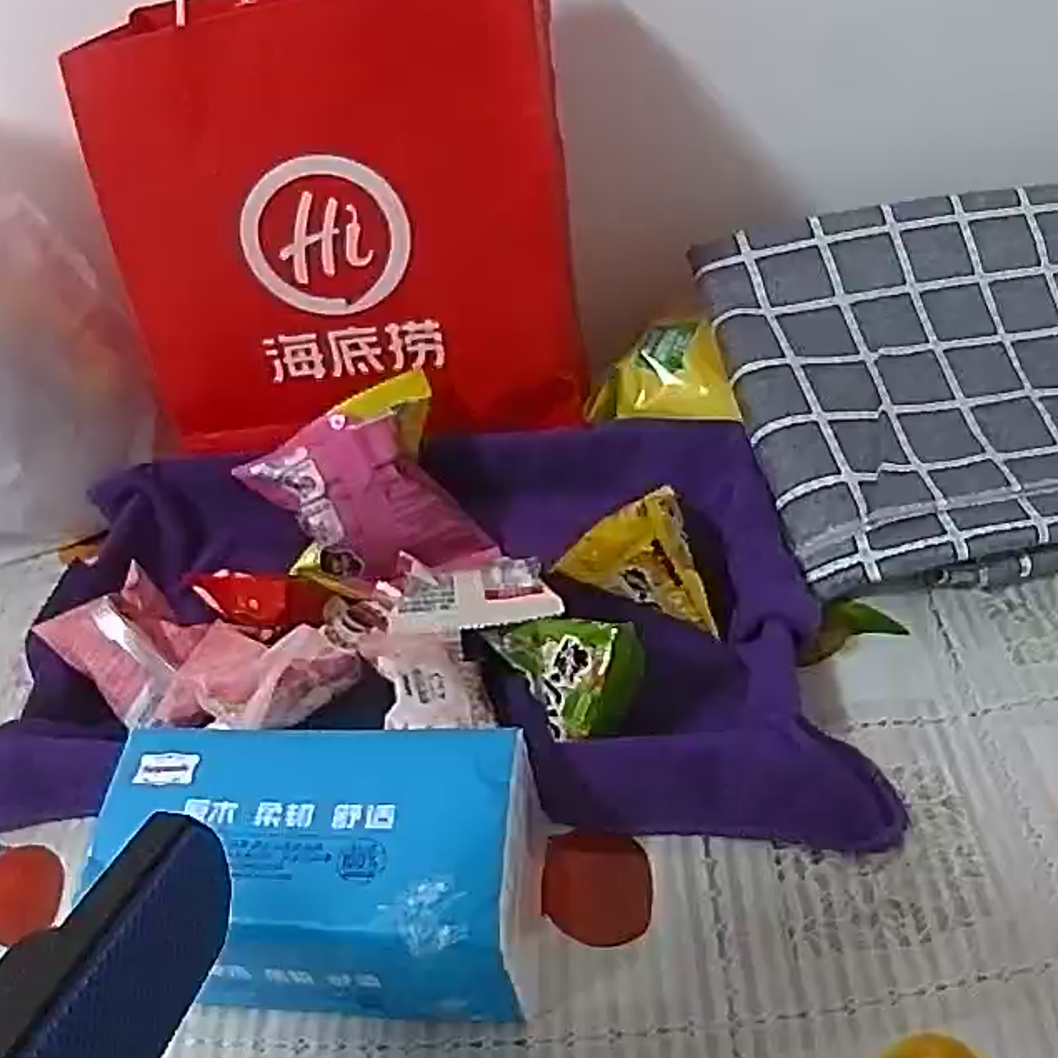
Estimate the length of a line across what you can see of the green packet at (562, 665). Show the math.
Real span: about 4.6 cm
Endpoints: (562, 618), (562, 738)
Apparent span = 738 - 618 = 120 px
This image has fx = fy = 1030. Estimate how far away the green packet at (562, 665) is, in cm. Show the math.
Distance = focal length * real span / apparent span = 1030 * 4.6 / 120 = 39.5 cm
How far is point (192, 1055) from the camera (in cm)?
30.1
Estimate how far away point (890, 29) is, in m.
0.541
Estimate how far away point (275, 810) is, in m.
0.316
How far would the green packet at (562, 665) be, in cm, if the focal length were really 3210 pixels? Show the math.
Distance = focal length * real span / apparent span = 3210 * 4.6 / 120 = 123.0 cm
